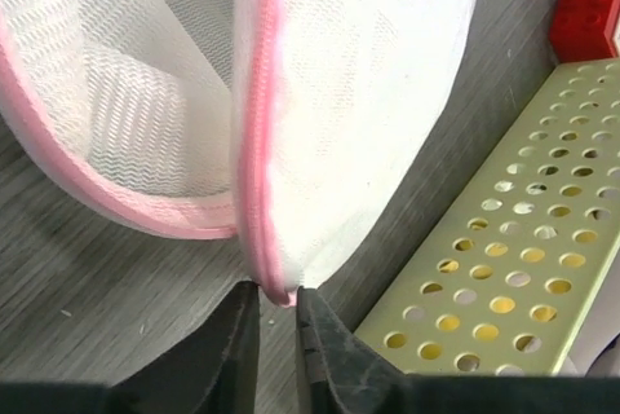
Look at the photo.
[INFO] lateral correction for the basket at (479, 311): right
